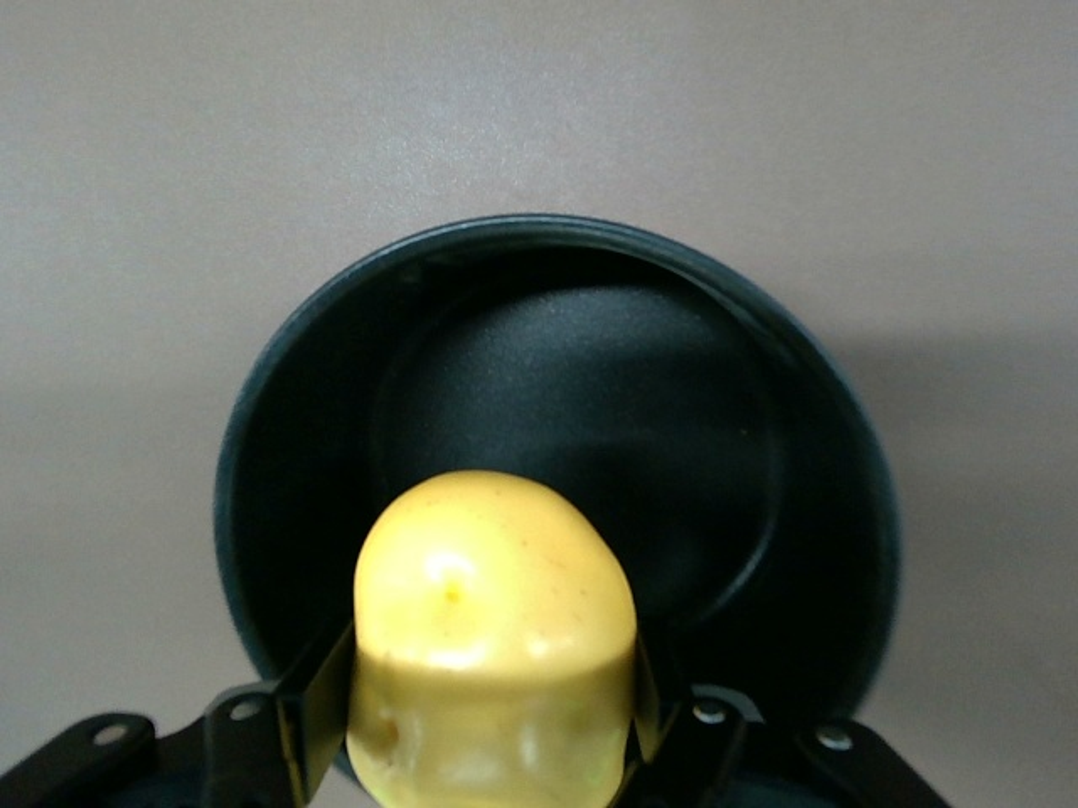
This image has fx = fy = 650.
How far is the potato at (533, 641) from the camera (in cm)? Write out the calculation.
True span ≈ 6.0 cm
Opposite edges: (356, 638), (636, 643)
Span in pixels = √((636 - 356)² + (643 - 638)²) = 280 px
Distance from the camera = focal length × true span / span in pixels = 650 × 6.0 / 280 = 13.9 cm
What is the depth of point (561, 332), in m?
0.226
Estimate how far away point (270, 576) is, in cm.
19.2
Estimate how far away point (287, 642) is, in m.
0.191
